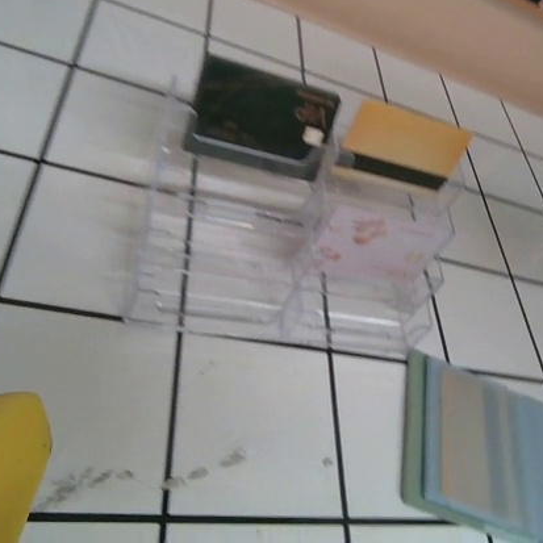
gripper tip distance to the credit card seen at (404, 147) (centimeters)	26.9
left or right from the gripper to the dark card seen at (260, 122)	left
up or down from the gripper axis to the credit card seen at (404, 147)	down
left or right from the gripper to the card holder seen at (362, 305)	right
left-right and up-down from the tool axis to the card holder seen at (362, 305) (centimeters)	right 4.5, down 14.3
